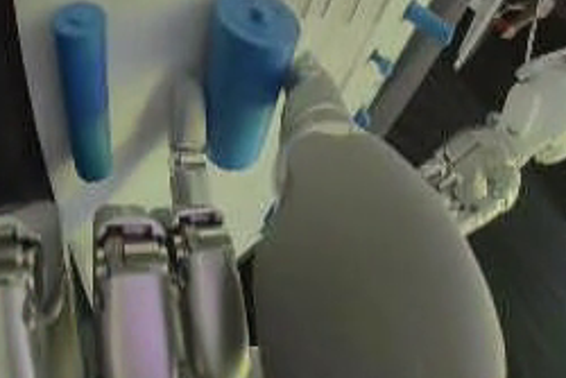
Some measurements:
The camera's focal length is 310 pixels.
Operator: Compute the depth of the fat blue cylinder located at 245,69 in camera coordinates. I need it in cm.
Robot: 10.8
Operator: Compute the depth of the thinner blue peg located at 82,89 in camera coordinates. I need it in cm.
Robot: 7.4
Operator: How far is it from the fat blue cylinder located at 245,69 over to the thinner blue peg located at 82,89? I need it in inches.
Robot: 2.2
